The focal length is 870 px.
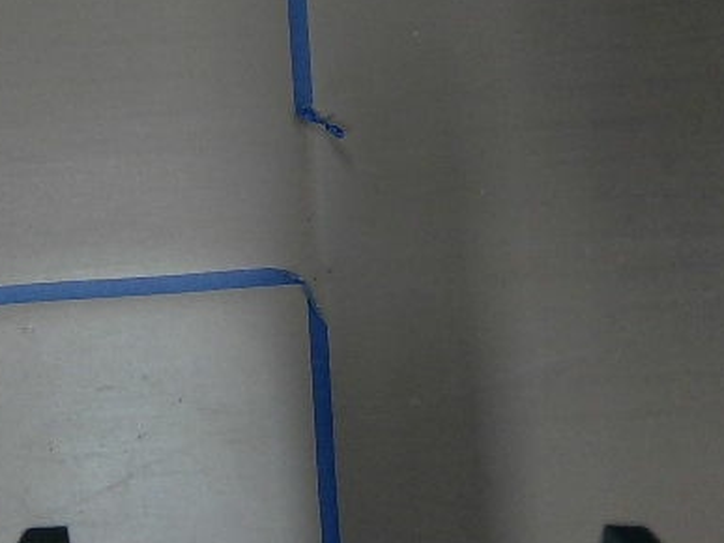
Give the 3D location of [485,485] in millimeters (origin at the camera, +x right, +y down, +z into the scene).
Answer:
(67, 118, 495)

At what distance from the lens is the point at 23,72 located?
44.2 cm

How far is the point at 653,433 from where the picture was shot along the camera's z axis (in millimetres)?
501

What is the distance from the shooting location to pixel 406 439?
1.600 feet

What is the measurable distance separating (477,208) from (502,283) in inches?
1.69

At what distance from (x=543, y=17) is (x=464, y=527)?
28.1cm

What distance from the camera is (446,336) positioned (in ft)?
1.583

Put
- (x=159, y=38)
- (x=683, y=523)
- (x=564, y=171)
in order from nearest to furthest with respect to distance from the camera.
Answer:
1. (x=159, y=38)
2. (x=564, y=171)
3. (x=683, y=523)

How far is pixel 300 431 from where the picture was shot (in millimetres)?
481

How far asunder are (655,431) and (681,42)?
0.694 feet

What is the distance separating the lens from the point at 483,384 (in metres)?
0.488

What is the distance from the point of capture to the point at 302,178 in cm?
46.4

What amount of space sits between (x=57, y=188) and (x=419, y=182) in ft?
0.641

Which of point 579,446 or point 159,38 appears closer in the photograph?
point 159,38

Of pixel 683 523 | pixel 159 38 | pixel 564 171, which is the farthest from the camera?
pixel 683 523

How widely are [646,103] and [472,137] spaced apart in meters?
0.094

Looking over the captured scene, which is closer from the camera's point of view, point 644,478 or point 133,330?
point 133,330

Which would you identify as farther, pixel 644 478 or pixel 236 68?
pixel 644 478

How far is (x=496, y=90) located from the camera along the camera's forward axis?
0.468 m

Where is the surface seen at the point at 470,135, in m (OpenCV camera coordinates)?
(0.058, -0.073, 0.470)

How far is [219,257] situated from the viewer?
18.30 inches

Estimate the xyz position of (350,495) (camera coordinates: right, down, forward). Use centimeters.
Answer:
(-0.7, 12.4, 48.9)

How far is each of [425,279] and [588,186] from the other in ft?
0.330
